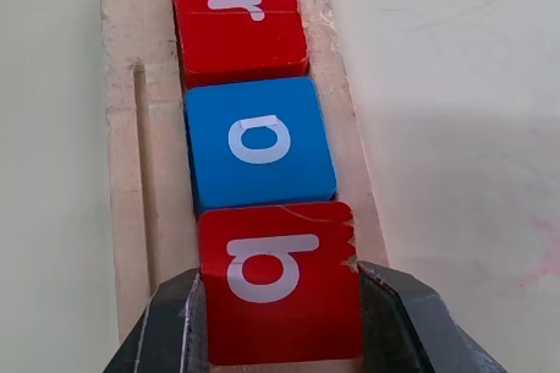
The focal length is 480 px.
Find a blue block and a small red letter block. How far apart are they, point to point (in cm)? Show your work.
Blue block: at (259, 147), depth: about 10.8 cm
Small red letter block: at (279, 263), depth: about 9.4 cm
Offset in the image plane: about 2.6 cm
Depth offset = 10.8 - 9.4 = 1.4 cm
Straight-line distance = sqrt(offset in the image plane^2 + depth offset^2) = sqrt(2.6^2 + 1.4^2) = 3.0 cm
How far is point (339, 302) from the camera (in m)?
0.09
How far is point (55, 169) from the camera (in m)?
0.11
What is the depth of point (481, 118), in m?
0.12
